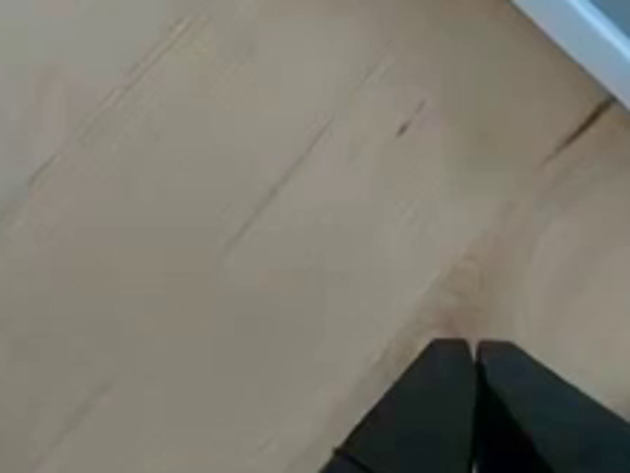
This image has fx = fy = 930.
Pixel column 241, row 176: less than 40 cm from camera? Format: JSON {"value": true}
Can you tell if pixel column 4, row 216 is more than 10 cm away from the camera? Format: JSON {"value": true}
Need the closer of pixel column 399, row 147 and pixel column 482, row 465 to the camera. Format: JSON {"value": "pixel column 482, row 465"}
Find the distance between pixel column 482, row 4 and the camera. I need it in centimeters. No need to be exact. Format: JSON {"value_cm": 24}
